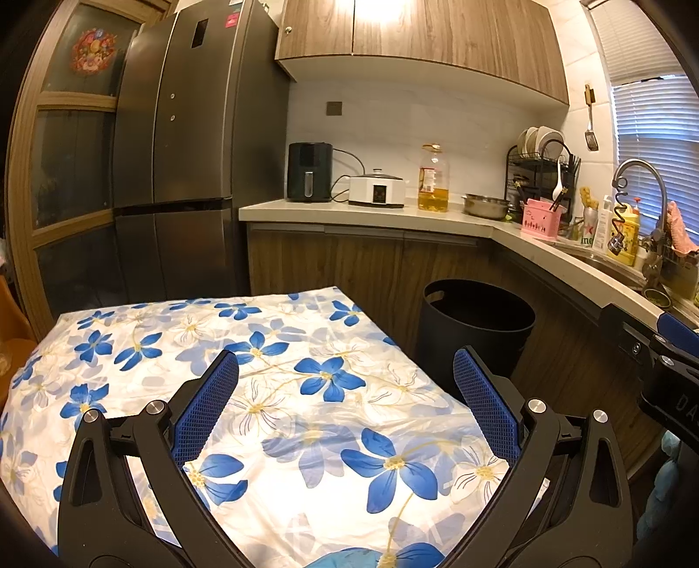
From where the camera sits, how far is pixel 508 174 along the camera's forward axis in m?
1.286

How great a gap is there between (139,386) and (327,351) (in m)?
0.299

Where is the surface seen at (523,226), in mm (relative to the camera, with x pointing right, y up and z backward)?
(695, 203, -866)

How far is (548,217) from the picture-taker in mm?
739

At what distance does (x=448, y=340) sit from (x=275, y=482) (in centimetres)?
31.4

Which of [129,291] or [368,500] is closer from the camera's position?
[368,500]

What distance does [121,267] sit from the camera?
0.979 metres

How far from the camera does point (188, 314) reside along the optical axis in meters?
0.461

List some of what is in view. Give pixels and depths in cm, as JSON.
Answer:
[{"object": "black round trash bin", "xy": [473, 331], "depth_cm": 35.2}, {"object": "tall fridge", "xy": [182, 175], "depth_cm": 80.3}, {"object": "blue-flowered cloth", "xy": [271, 394], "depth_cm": 30.2}]

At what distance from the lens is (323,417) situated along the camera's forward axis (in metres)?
0.278

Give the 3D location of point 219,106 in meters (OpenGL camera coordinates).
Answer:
(-0.445, 0.602, -0.709)

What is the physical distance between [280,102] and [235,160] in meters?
0.562

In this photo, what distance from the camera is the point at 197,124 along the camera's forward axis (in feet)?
2.405

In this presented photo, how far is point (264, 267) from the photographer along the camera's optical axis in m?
1.047

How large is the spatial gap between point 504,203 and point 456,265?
53.1 cm

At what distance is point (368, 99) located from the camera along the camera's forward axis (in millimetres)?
1250

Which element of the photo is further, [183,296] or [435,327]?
[183,296]

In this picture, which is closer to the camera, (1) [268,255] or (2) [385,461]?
(2) [385,461]
